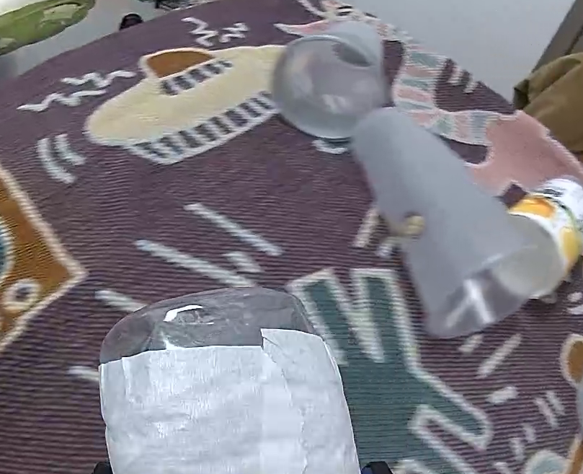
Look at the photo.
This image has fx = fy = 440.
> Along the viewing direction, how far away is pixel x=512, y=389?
0.254 m
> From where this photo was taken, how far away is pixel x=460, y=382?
0.247 m
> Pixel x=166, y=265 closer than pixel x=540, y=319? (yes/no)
Yes
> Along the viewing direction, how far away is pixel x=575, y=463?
0.233 m
